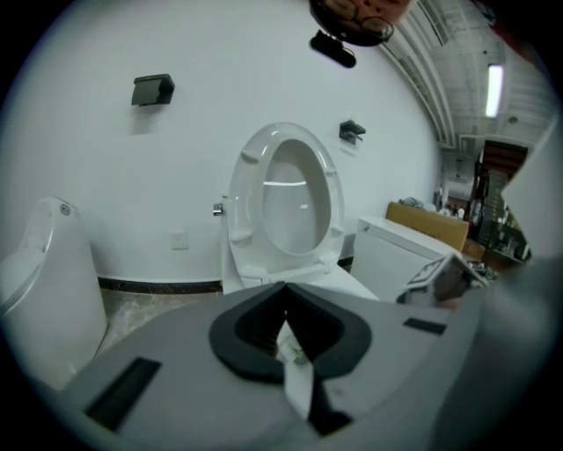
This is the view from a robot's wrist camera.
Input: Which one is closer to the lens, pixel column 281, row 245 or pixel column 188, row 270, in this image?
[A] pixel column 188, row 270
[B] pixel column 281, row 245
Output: [B] pixel column 281, row 245
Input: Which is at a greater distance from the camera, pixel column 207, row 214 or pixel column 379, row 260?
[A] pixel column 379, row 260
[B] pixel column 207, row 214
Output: [A] pixel column 379, row 260
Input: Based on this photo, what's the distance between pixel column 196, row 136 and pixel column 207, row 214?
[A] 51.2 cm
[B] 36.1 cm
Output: [B] 36.1 cm
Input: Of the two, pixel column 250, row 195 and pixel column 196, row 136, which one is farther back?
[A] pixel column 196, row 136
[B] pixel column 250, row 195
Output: [A] pixel column 196, row 136
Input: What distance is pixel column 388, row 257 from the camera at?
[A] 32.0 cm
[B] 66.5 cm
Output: [B] 66.5 cm
